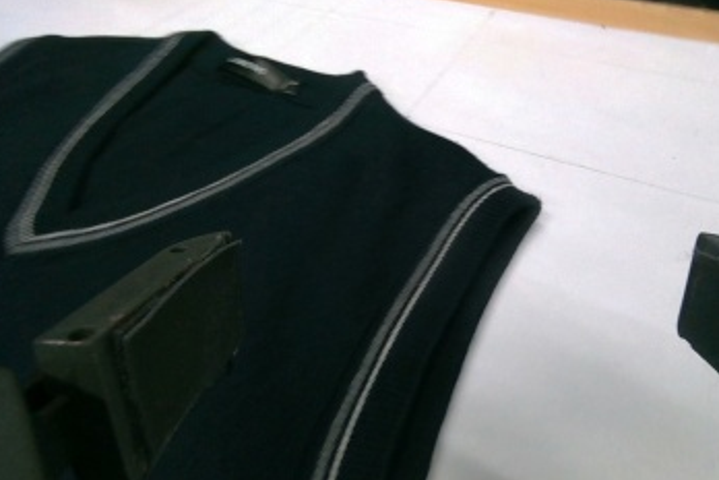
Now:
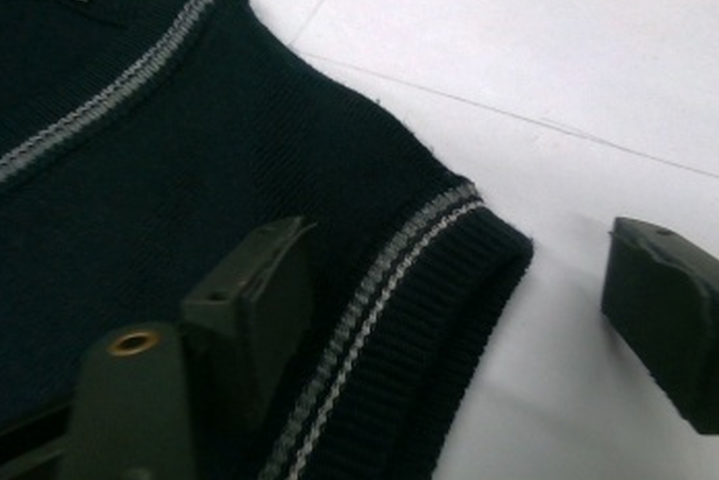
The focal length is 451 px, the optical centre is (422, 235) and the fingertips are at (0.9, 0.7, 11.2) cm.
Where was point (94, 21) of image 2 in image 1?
[299, 106]
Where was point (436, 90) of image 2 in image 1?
[489, 140]
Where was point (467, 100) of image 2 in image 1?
[505, 146]
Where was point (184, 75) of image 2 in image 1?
[350, 128]
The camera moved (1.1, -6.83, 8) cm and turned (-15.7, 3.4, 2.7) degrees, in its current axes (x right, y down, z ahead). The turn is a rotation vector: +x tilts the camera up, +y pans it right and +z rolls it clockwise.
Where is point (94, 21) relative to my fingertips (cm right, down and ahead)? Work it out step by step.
In image 1: (299, 106)
Lens distortion: small
With the camera's turn undone = (299, 106) rotated by (15.7, -3.4, -2.7) degrees = (241, -40)
Shift in x = 241 - 94 = 147 px
Pixels from centre = 241 - 422 = -181 px
Depth = (focal length * move right - pixels from centre * move ahead) / shift = (451 * 1.1 - (-181) * 8) / 147 = (496.1 - (-1448)) / 147 = 1944.1 / 147 = 13.2 cm
Right of the camera: about -9.7 cm
Down from the camera: about -6.4 cm
Offset = (right, down, depth) - fingertips = (-9.7, -6.4, 13.2) - (0.9, 0.7, 11.2) = (-10.6, -7.1, 2.0) cm
Would the fingertips close on that exact spot? no
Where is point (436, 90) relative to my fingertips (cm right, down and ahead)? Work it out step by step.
In image 1: (489, 140)
Lens distortion: small
With the camera's turn undone = (489, 140) rotated by (15.7, -3.4, -2.7) degrees = (459, -2)
Shift in y = -2 - 90 = -92 px
Pixels from centre = -2 - 235 = -237 px
Depth = (focal length * move down - pixels from centre * move ahead) / shift = (451 * (-6.83) - (-237) * 8) / (-92) = (-3080.33 - (-1896)) / (-92) = -1184.33 / (-92) = 12.9 cm
Right of the camera = (x - centre x) * depth / focal length = (436 - 422) * 12.9 / 451 = 0.4 cm
Down from the camera = (y - centre y) * depth / focal length = (90 - 235) * 12.9 / 451 = -4.1 cm
Offset = (right, down, depth) - fingertips = (0.4, -4.1, 12.9) - (0.9, 0.7, 11.2) = (-0.5, -4.8, 1.7) cm
Would the fingertips close on that exact spot? no
